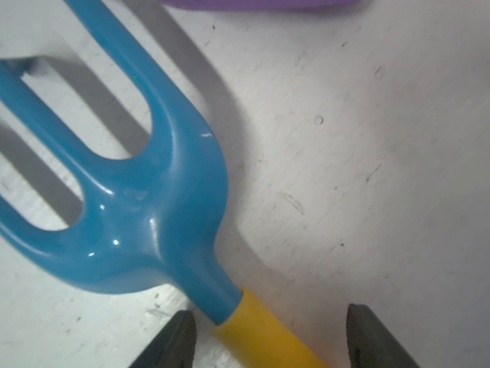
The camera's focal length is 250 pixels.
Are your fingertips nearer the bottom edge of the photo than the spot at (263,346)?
No.
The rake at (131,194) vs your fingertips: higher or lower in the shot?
In the shot, the rake at (131,194) appears higher than the fingertips.
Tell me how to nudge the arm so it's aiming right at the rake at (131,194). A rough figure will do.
38 millimetres to the left and 50 millimetres up, then it's aligned.
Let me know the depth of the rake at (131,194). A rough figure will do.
Roughly 75 millimetres from the viewpoint.
